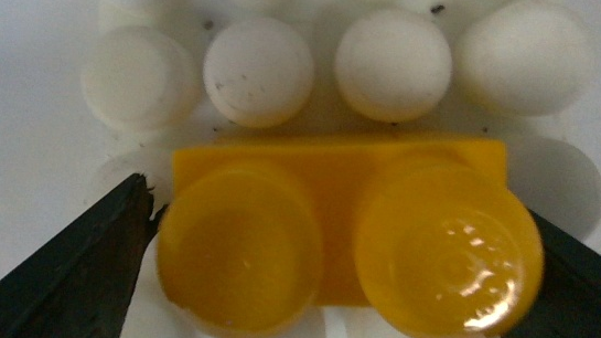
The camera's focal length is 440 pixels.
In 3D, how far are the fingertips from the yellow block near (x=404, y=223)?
The yellow block is located 4.0cm from the end effector's fingertips.

